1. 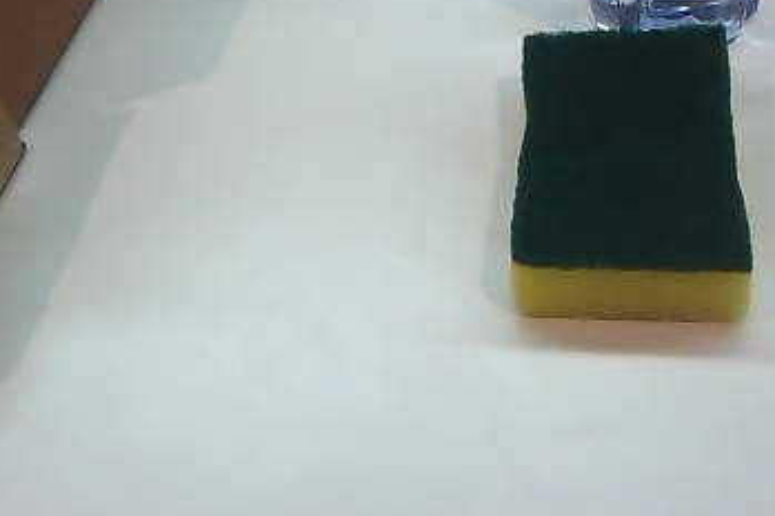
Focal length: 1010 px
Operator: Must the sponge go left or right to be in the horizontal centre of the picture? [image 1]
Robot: left
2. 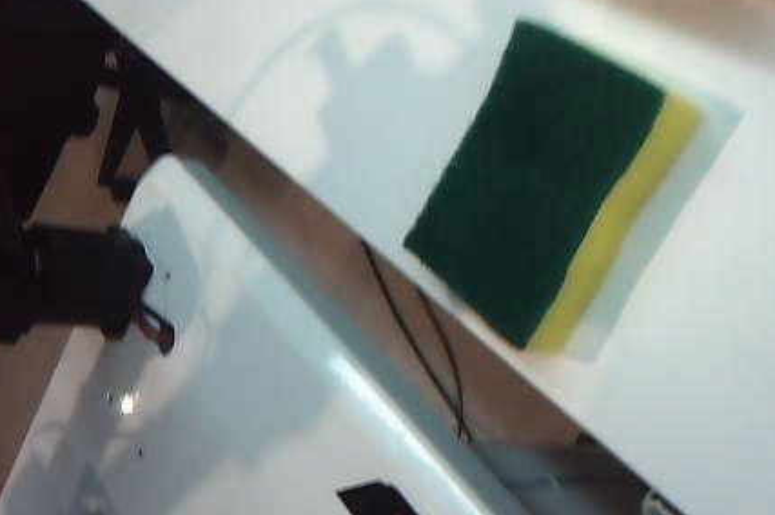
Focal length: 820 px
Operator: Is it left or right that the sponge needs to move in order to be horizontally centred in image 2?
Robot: left
